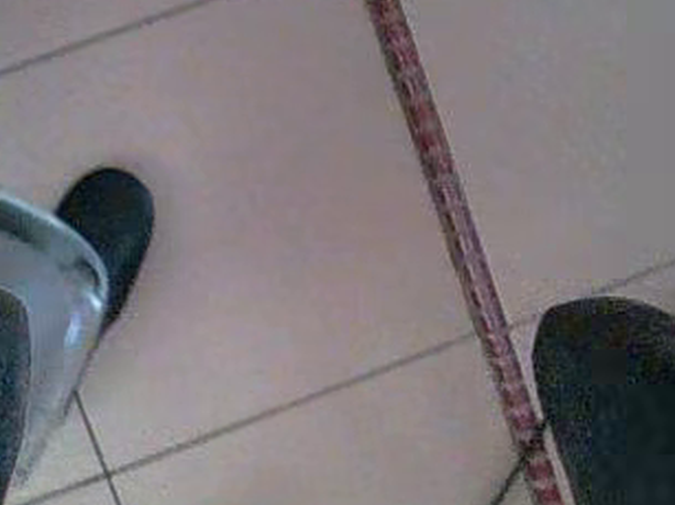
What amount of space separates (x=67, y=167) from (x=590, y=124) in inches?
15.09

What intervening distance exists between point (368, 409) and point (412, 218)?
0.480 feet

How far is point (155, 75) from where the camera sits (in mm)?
622

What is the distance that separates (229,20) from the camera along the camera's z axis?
62.8 centimetres

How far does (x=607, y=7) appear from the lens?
0.686 meters

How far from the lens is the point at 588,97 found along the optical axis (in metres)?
0.688

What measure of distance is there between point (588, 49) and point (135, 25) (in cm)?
32.9

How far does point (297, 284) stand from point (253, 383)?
8.0 centimetres

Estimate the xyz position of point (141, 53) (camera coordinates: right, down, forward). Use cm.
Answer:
(-13.8, -14.0, 61.7)

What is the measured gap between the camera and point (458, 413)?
690 millimetres

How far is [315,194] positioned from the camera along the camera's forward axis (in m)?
0.655

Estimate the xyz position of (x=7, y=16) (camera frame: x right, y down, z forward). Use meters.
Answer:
(-0.226, -0.163, 0.588)

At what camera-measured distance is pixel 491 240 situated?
0.681m

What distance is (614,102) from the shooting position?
27.30 inches

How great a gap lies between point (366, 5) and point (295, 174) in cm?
13.0

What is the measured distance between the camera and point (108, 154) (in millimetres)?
618

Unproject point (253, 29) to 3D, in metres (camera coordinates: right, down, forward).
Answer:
(-0.060, -0.158, 0.634)

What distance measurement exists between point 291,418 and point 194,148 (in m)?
0.212
